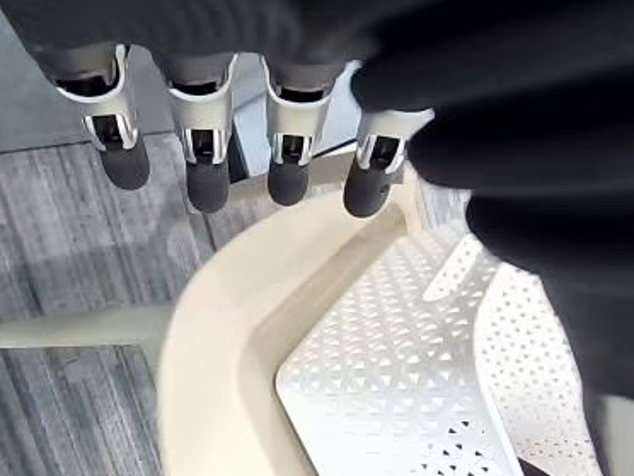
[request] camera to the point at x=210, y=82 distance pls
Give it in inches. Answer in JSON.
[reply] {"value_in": 5.3}
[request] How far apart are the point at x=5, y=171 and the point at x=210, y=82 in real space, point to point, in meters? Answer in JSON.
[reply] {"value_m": 0.574}
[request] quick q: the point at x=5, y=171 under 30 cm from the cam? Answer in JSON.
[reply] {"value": false}
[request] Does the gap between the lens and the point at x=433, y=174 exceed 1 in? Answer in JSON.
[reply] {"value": true}
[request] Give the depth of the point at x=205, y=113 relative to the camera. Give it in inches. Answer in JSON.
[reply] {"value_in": 5.7}
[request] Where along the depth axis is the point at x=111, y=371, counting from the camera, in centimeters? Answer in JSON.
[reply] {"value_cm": 65.5}
